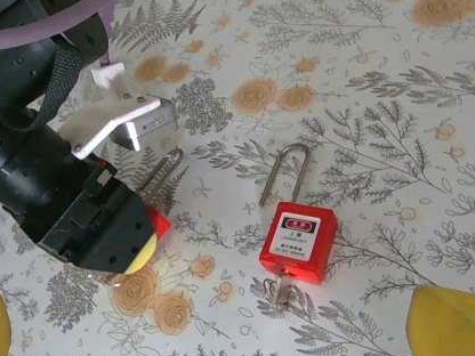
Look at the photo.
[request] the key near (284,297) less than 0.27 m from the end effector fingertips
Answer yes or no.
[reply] Yes.
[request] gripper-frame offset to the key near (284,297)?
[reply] 0.052 m to the right; 0.138 m down; 0.145 m forward.
